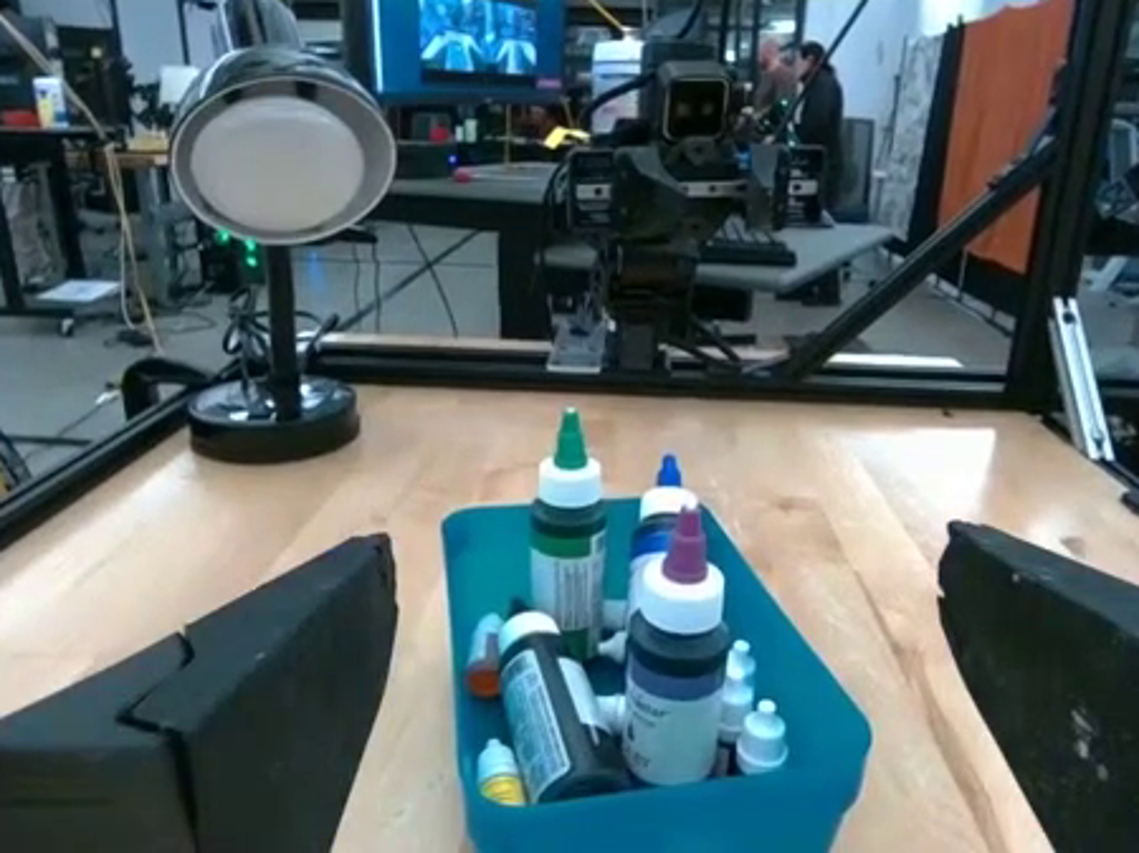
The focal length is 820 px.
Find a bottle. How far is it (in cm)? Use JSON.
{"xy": [565, 515], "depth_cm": 33.7}
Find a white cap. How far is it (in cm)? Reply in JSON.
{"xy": [684, 608], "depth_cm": 26.1}
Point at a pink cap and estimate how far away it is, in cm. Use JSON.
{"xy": [689, 547], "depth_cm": 26.3}
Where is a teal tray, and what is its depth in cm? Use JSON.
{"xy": [778, 811], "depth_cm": 25.2}
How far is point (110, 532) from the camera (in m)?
0.495
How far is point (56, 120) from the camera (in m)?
3.325
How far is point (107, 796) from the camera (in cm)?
5.2
